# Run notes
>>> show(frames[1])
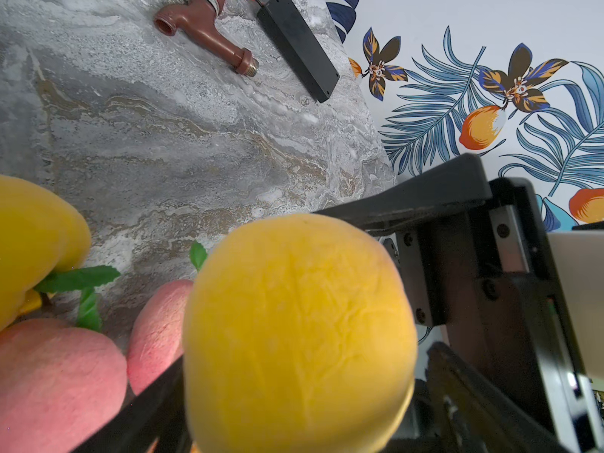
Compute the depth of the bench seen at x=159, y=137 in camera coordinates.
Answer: I'd say 239 mm.
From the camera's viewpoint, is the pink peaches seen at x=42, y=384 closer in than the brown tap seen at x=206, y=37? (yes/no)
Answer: Yes.
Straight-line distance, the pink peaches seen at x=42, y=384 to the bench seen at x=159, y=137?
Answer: My estimate is 181 mm.
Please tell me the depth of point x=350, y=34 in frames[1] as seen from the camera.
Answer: Point x=350, y=34 in frames[1] sits about 536 mm away.
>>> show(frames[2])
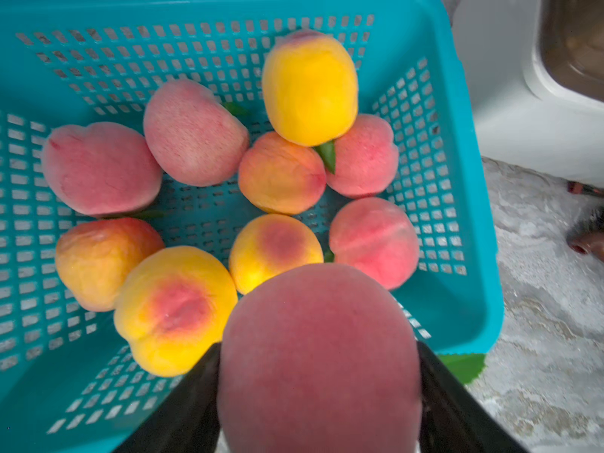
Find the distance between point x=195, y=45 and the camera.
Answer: I'd estimate 197 mm.
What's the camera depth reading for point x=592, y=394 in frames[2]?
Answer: Estimated at 283 mm.
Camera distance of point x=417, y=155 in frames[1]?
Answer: Looks like 576 mm.
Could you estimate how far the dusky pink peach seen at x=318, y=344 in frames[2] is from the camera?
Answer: About 74 mm.
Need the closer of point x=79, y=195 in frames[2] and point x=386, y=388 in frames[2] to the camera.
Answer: It's point x=386, y=388 in frames[2].
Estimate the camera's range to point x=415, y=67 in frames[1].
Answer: Maybe 496 mm.
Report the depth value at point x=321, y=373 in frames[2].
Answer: The depth is 71 mm.
